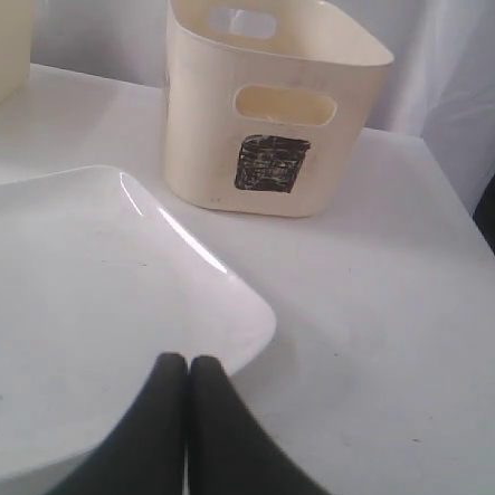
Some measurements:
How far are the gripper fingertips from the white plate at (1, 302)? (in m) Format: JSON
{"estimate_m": 0.277}

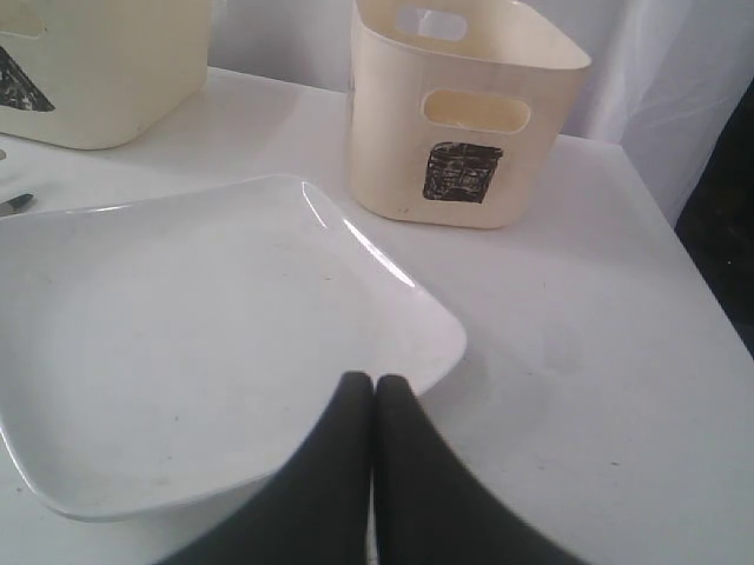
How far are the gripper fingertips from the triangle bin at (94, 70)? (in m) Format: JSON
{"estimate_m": 0.439}

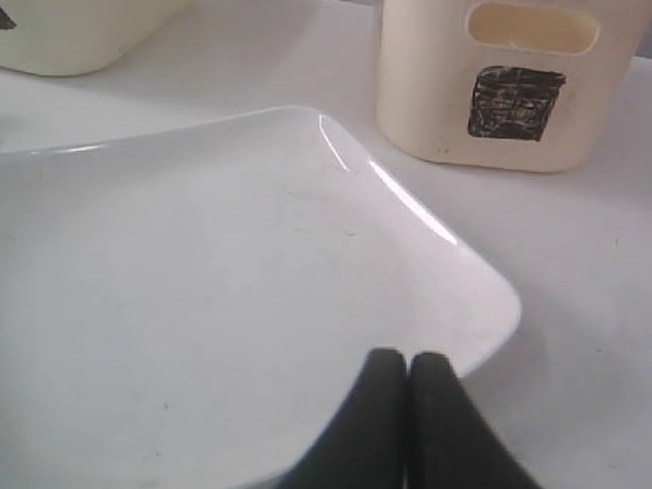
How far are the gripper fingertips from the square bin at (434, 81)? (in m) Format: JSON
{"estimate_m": 0.344}

